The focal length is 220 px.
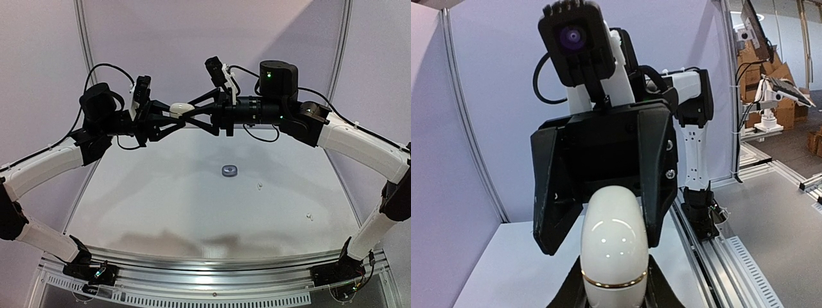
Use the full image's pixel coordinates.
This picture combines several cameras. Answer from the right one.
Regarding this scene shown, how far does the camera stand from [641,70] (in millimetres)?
244

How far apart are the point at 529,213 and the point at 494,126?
0.399 meters

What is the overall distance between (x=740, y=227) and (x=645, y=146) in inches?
25.04

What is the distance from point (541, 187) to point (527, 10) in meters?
0.753

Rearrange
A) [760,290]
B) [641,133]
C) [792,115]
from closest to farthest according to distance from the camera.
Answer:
[641,133]
[760,290]
[792,115]

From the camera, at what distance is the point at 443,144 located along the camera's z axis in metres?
0.581

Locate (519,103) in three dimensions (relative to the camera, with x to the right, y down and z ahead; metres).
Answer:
(-0.338, -0.171, 0.715)

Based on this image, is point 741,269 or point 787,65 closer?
point 741,269

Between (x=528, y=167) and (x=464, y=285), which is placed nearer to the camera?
(x=464, y=285)

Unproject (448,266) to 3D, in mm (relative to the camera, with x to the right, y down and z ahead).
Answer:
(-512, 353, 468)

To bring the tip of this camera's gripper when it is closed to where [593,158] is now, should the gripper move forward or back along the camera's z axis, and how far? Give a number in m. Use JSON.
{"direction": "forward", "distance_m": 0.064}

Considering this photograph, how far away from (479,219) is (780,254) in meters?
1.008

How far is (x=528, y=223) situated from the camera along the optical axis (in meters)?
0.807

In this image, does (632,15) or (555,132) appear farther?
(632,15)

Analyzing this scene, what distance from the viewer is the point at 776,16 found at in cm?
297.0

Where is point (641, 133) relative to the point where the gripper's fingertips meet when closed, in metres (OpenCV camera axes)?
(0.015, -0.062, 0.030)

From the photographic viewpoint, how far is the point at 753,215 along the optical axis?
600 mm

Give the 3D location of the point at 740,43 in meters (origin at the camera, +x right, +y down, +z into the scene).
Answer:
(0.465, -0.398, 0.646)

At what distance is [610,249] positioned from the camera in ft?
0.210

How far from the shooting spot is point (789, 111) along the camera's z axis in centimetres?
296.4

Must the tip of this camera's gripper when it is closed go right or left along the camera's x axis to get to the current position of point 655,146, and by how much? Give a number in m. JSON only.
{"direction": "right", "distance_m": 0.021}

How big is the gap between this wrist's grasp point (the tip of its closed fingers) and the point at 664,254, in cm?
54.4

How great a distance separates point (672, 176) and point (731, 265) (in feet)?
1.605

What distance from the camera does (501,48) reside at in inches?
25.41

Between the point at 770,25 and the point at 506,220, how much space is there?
198.55 inches

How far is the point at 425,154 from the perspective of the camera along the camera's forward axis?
49.2 cm

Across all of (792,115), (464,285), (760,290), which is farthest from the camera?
(792,115)
